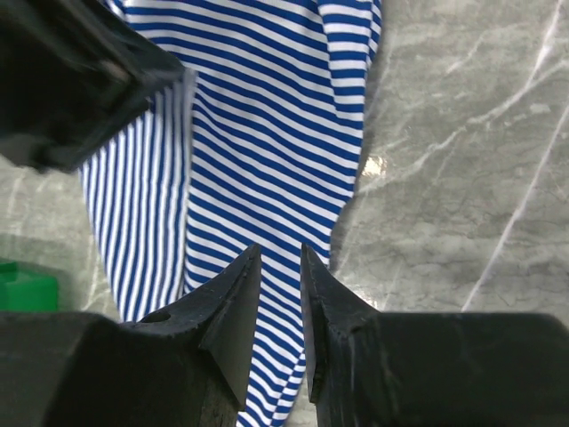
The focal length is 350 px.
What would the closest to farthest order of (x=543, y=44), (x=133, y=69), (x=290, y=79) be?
(x=133, y=69) < (x=543, y=44) < (x=290, y=79)

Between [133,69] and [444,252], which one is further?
[444,252]

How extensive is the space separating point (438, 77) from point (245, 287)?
168 millimetres

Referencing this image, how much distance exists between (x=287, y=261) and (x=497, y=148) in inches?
5.59

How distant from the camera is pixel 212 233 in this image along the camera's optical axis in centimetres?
25.6

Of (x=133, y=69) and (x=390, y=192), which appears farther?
(x=390, y=192)

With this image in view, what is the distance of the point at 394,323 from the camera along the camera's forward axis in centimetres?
3.3

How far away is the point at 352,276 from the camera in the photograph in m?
0.227

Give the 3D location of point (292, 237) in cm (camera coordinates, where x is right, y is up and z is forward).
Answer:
(0.0, -1.7, 23.3)

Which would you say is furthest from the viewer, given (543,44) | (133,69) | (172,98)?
(172,98)

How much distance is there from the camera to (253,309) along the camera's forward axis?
0.143 m

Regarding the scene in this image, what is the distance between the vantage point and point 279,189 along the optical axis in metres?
0.236

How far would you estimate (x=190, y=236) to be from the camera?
263mm

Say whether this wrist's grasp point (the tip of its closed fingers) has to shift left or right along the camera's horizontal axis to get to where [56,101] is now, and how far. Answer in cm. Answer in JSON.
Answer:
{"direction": "left", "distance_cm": 9.9}

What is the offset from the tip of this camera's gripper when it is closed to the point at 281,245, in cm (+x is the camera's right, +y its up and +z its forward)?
(-0.2, -0.4, 8.7)

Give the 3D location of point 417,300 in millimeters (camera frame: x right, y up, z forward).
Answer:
(77, -54, 212)

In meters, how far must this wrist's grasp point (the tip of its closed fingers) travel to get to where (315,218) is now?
0.080

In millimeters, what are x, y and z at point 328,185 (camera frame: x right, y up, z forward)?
(23, 17, 221)

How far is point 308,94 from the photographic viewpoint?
228mm

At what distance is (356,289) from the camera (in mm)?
226

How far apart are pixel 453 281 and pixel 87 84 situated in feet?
0.700

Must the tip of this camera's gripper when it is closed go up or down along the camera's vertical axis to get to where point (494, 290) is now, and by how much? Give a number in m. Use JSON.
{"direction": "down", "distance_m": 0.026}

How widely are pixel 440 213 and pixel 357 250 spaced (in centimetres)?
5.5

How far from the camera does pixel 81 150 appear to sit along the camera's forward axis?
17.7cm
